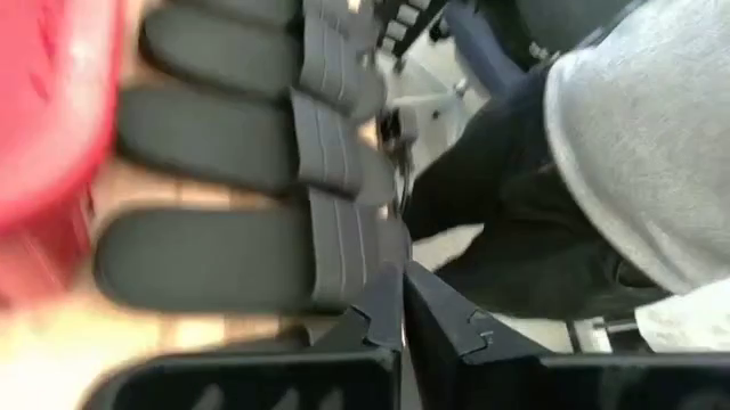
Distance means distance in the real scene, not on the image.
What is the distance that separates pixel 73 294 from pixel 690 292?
70.7 centimetres

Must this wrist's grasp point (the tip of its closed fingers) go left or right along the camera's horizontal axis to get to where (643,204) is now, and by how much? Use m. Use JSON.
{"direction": "right", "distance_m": 0.336}

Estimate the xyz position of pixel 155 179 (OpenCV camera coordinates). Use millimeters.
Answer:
(-186, -26, 321)

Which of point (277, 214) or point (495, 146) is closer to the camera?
point (277, 214)

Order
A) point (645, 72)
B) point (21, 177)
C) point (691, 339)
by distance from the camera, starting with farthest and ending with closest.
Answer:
1. point (691, 339)
2. point (645, 72)
3. point (21, 177)

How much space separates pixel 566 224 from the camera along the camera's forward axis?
1.892ft

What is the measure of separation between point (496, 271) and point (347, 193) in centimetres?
44.1

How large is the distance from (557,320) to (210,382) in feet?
2.635

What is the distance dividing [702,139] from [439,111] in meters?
1.302

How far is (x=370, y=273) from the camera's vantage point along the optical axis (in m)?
0.351

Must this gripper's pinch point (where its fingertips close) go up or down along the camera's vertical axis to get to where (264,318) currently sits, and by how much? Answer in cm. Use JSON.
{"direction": "down", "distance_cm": 7.5}

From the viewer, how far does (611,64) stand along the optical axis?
18.65 inches

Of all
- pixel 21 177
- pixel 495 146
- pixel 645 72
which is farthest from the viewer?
pixel 495 146

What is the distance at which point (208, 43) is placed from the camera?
0.369m

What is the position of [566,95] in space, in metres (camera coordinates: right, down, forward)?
(0.288, -0.165, 0.532)

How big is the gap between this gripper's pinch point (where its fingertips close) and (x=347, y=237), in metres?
0.240

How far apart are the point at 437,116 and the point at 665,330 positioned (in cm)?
141.5

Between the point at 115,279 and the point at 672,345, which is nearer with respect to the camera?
the point at 115,279

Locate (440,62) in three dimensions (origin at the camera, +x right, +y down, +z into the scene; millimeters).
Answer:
(317, -638, 1600)

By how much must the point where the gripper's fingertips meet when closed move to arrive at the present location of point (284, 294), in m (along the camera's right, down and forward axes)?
(-0.084, 0.057, 0.217)

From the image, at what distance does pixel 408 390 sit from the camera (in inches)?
13.94

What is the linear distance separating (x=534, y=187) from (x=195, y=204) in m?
0.502

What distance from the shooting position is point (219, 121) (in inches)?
13.86

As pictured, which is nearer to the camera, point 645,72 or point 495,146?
point 645,72

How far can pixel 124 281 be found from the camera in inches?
10.72

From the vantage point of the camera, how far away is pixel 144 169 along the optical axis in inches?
12.51

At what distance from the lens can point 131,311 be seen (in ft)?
0.894
